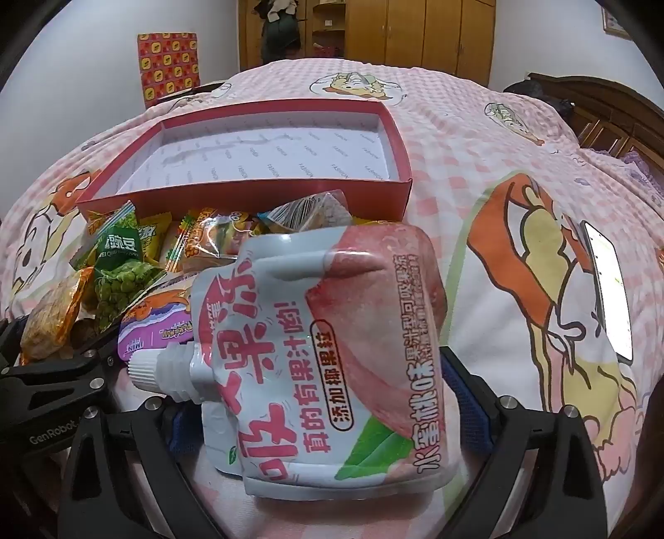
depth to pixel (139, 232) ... 13.1 cm
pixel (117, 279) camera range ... 9.8 cm
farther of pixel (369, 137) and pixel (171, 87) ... pixel (171, 87)
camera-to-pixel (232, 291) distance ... 6.4 cm
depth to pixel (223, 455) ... 6.5 cm
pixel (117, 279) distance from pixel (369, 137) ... 25.1 cm
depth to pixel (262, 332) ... 6.0 cm
